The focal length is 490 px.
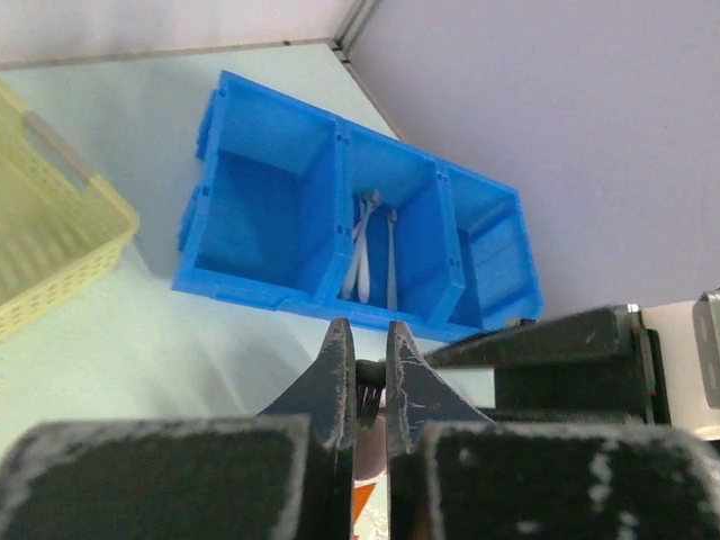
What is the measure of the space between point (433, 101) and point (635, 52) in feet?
1.080

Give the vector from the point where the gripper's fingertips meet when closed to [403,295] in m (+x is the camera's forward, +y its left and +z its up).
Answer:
(0.510, -0.054, -0.015)

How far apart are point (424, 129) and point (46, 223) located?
2.037 ft

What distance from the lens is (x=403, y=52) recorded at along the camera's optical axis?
0.857 m

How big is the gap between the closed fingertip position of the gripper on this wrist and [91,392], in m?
0.394

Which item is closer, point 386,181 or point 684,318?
point 684,318

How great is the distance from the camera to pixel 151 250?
1.745ft

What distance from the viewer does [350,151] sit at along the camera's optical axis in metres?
0.591

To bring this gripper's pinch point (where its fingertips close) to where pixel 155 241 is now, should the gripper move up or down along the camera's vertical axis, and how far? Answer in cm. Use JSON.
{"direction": "up", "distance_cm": 5.1}

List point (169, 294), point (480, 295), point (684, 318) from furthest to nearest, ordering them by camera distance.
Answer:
point (480, 295), point (169, 294), point (684, 318)

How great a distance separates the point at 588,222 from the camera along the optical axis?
0.747 m

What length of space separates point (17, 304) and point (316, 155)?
37.4 centimetres

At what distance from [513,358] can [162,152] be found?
51.5cm

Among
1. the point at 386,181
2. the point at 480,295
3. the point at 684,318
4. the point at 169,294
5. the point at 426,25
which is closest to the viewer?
the point at 684,318

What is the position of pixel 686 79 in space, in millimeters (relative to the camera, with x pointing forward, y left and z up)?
(596, -419, 245)

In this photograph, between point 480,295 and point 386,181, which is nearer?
point 386,181

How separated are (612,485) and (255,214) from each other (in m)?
0.609

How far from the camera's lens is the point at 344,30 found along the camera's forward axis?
0.897 m

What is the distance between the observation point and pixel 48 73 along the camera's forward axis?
0.572m

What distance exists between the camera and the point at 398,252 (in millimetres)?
694

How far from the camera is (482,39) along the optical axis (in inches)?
29.67

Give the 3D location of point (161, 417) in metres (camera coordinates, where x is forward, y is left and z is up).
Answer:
(0.461, 0.186, -0.139)

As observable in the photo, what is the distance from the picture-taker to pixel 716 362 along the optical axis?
168mm

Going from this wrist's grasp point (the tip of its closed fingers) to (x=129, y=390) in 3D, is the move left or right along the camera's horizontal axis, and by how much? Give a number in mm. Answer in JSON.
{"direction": "left", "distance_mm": 219}

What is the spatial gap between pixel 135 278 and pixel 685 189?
0.703 m

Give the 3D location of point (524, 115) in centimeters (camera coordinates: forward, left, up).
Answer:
(75.2, -26.1, 24.5)

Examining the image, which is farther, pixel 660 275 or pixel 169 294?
pixel 660 275
